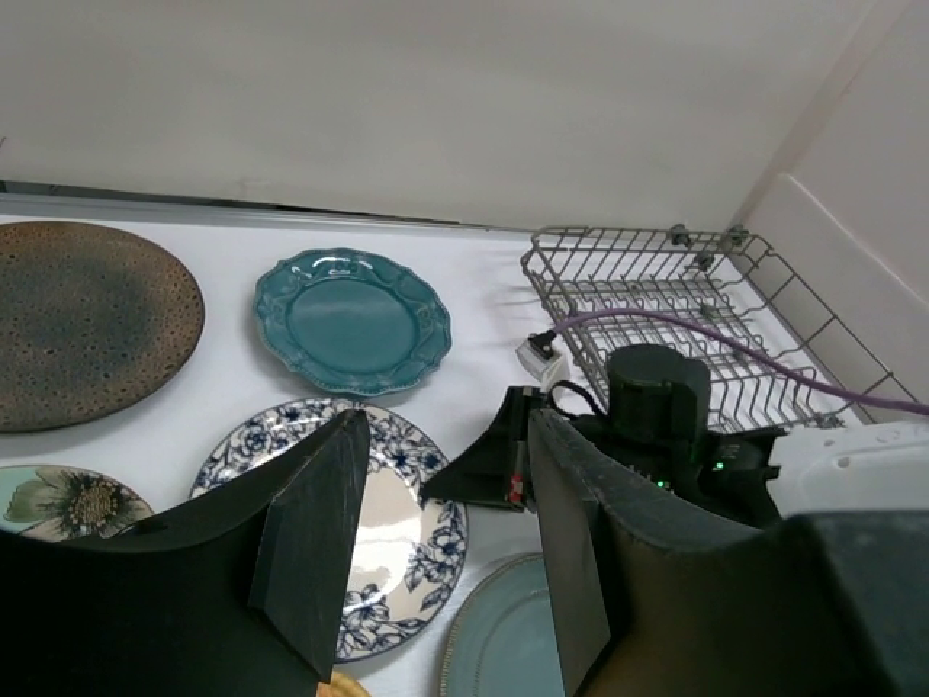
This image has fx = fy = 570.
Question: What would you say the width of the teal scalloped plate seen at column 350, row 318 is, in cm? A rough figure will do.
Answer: Around 20 centimetres, I'd say.

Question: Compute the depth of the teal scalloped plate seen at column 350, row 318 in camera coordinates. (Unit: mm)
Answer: About 601 millimetres from the camera.

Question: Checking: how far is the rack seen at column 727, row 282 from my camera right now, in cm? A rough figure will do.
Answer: Roughly 90 centimetres.

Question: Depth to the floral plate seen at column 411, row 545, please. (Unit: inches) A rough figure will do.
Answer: Its depth is about 18 inches.

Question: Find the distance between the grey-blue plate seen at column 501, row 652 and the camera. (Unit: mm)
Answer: It's roughly 427 millimetres from the lens.

